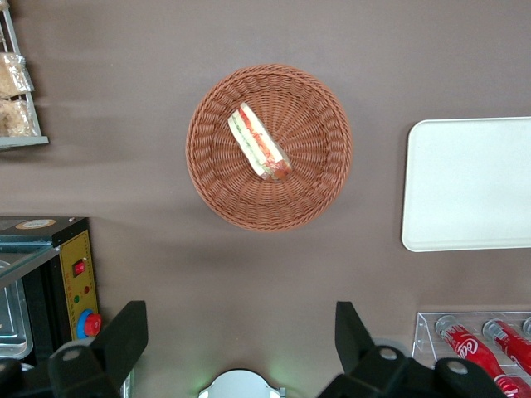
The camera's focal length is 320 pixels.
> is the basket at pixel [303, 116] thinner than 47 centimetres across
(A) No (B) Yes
B
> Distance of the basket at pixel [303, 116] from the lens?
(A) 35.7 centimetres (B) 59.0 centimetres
B
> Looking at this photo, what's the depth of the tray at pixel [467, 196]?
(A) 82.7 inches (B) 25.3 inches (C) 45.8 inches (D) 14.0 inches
B
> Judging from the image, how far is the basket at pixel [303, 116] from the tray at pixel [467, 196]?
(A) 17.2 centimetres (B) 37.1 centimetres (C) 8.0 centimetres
B
